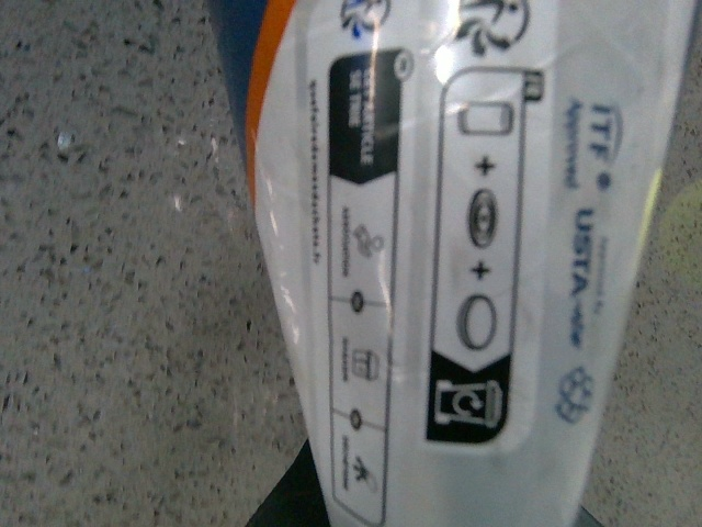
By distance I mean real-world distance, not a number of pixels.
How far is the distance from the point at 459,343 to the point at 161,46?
0.337 ft

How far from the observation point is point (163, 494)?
0.121 meters

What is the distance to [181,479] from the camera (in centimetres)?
12.2

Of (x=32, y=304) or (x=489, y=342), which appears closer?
(x=489, y=342)

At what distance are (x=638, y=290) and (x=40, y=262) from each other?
0.199 metres

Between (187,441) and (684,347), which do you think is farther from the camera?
(684,347)

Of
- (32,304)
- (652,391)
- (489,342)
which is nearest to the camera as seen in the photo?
(489,342)

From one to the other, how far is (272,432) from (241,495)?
2.1 centimetres

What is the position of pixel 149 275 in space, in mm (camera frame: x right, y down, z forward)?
(-53, 2, 114)

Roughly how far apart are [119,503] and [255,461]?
0.037 meters

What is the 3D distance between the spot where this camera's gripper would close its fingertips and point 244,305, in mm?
46

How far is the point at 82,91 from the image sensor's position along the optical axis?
0.340 ft

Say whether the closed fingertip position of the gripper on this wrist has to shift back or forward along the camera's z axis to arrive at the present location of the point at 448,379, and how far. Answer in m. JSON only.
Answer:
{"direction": "back", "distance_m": 0.042}

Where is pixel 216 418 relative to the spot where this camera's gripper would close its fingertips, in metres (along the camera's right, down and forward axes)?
(-0.046, 0.020, 0.024)

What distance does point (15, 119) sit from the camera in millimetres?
100

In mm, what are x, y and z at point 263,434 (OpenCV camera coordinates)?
(-26, 49, 129)

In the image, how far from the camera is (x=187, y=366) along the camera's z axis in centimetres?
12.0

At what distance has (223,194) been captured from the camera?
11.8 centimetres

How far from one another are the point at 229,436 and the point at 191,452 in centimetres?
1.1

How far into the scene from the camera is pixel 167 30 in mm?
108

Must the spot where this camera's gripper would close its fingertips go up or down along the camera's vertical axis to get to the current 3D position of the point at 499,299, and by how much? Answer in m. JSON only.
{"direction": "up", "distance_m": 0.019}

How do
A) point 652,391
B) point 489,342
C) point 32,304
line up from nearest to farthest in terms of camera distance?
point 489,342 < point 32,304 < point 652,391

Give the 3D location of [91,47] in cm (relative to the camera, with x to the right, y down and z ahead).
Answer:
(-6.2, -5.3, 10.3)

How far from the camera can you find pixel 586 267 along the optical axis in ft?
0.192

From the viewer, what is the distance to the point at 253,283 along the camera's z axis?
123mm

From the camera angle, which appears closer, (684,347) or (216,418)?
(216,418)
